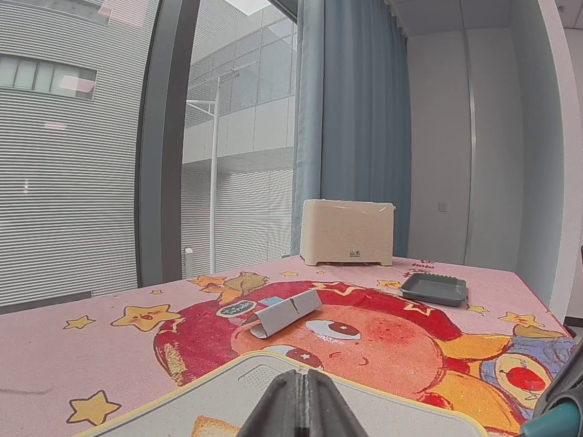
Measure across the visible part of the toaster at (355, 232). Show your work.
Real size ~ 23.8 cm
Edges: (301, 231), (393, 234)
Apparent size = sqrt((393 - 301)**2 + (234 - 231)**2) = 92 px
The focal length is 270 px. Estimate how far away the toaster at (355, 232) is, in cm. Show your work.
Distance = focal length * real size / apparent size = 270 * 23.8 / 92 = 69.8 cm
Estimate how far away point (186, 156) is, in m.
0.880
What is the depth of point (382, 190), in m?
2.028
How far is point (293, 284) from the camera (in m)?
0.493
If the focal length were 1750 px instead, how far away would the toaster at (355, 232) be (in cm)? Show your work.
Distance = focal length * real size / apparent size = 1750 * 23.8 / 92 = 452.7 cm
